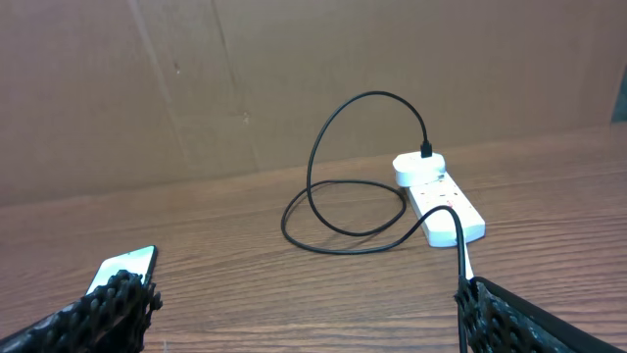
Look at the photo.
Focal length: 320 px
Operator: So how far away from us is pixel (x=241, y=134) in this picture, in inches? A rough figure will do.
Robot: About 25 in
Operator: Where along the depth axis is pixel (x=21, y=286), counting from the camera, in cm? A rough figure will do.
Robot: About 44 cm
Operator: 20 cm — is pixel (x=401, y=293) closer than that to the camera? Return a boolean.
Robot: False
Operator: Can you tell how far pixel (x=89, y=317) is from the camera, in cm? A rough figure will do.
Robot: About 7 cm
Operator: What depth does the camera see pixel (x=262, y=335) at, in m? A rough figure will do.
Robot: About 0.30 m
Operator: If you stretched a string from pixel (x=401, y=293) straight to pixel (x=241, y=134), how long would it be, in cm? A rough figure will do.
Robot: About 44 cm
